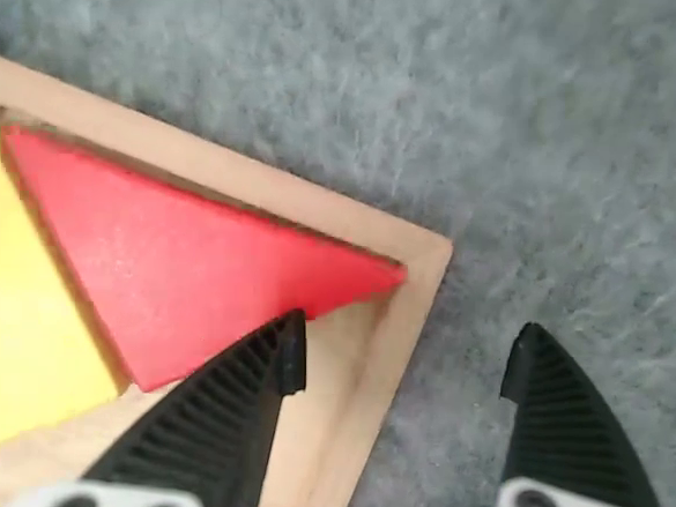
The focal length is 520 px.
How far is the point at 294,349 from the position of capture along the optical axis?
0.373ft

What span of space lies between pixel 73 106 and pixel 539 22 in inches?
4.51

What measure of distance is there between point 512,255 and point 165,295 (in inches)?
3.53

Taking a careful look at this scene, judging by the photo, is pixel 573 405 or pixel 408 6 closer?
pixel 573 405

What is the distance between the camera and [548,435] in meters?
0.090

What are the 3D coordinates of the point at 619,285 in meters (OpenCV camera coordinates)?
(0.073, 0.008, 0.138)

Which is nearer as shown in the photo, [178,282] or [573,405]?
[573,405]

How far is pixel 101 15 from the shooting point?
0.415 feet

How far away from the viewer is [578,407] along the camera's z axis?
0.318ft

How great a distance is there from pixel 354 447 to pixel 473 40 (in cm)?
10.7

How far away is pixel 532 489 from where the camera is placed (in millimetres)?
76

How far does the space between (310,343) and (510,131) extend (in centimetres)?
7.6

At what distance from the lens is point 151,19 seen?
12.7 cm

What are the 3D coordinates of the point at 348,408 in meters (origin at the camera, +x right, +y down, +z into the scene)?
(0.003, 0.040, 0.138)

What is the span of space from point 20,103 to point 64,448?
9.5 centimetres

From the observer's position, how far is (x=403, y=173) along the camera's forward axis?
132 mm

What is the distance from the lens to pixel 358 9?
126 millimetres

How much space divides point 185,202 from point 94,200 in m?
0.023

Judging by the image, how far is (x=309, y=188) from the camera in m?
0.126

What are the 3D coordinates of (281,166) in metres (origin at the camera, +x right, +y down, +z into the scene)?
(-0.014, -0.022, 0.133)
